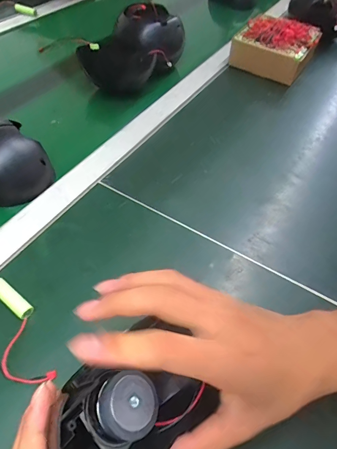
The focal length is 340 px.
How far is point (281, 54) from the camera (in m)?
0.65
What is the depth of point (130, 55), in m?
0.55
